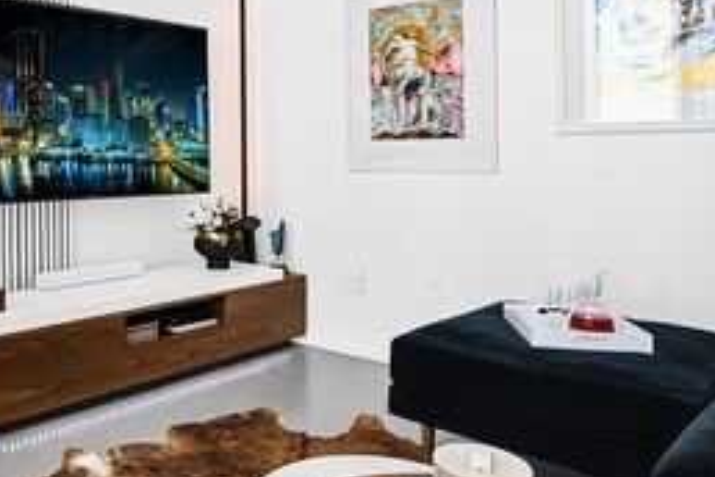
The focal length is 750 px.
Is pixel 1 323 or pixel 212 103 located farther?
pixel 212 103

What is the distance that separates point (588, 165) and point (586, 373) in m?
1.22

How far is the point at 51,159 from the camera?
10.7ft

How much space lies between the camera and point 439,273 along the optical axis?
3844 millimetres

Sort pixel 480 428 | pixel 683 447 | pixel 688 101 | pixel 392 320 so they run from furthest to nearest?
pixel 392 320 → pixel 688 101 → pixel 480 428 → pixel 683 447

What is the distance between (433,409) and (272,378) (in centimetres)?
117

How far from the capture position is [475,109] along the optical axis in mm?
3658

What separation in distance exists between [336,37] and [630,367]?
2288 millimetres

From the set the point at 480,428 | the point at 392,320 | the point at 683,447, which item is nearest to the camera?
the point at 683,447

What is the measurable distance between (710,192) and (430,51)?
1313 millimetres

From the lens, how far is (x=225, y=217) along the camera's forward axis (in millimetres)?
4085

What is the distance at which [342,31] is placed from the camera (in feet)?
13.1

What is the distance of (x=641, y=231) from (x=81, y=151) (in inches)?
96.8

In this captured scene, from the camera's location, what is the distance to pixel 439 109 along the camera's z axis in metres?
3.75

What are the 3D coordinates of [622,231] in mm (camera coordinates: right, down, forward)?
(1034, -54, 3395)

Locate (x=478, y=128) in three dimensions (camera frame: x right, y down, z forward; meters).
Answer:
(0.53, -0.53, 3.66)

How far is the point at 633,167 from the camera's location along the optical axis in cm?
334

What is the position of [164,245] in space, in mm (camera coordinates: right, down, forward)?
(-1103, 35, 4126)

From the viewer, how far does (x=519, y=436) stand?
100 inches

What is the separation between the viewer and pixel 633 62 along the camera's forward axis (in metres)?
3.27

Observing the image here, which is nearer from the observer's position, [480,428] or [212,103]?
[480,428]

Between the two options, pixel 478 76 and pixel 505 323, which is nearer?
pixel 505 323

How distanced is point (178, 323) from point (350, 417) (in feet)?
3.02
